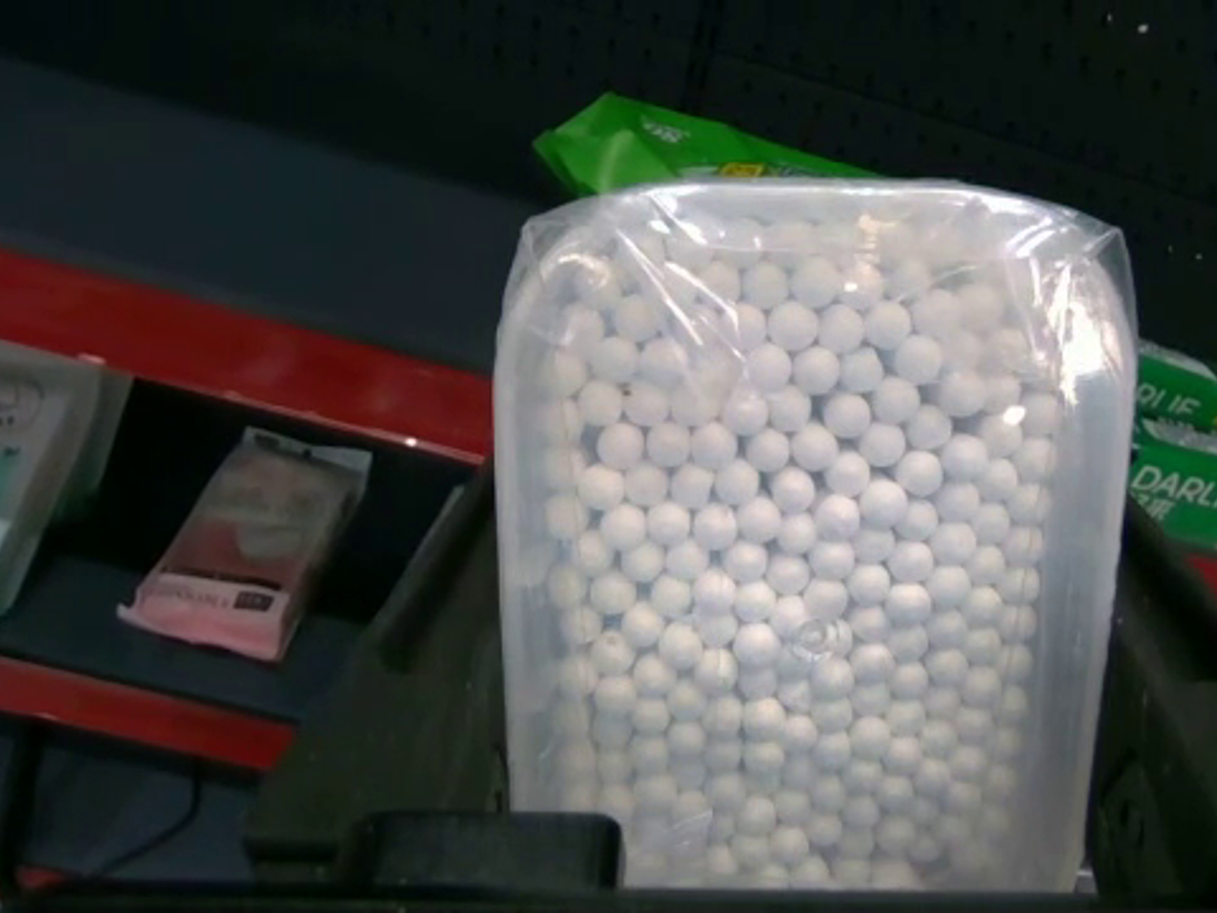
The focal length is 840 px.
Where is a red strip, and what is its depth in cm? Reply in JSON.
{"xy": [247, 358], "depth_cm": 35.2}
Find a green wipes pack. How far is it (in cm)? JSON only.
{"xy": [630, 143], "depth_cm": 29.8}
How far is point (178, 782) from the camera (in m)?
0.910
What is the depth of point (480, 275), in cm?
40.0
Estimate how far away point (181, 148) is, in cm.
41.4
